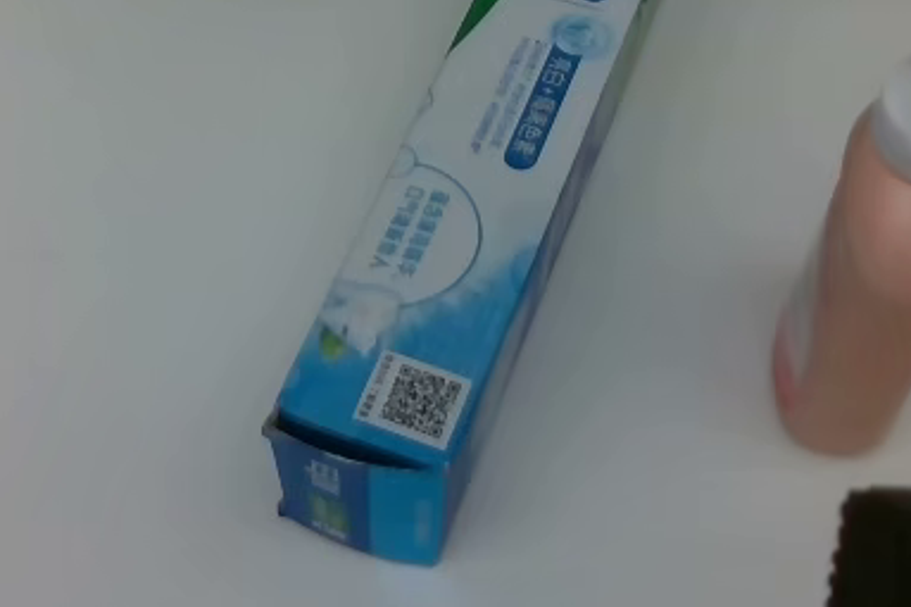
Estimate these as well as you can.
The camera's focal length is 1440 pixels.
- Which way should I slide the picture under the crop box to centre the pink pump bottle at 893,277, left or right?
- Left.
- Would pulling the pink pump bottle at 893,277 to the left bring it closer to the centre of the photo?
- Yes.
